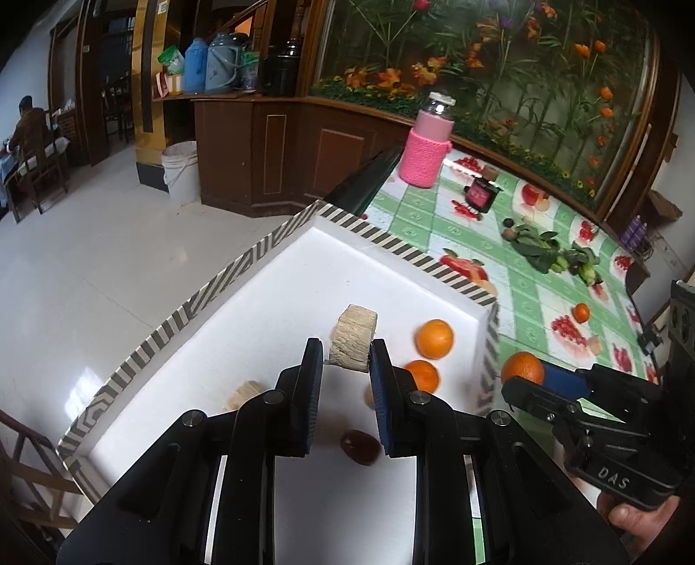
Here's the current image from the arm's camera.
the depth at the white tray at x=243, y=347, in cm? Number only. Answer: 18.6
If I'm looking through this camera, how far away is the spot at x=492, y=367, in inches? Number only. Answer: 7.5
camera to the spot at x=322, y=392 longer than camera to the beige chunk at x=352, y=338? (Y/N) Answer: Y
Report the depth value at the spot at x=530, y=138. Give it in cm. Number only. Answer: 98.1
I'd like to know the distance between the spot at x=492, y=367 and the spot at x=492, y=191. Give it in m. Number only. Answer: 0.386
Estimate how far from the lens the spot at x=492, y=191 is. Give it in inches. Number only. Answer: 17.3
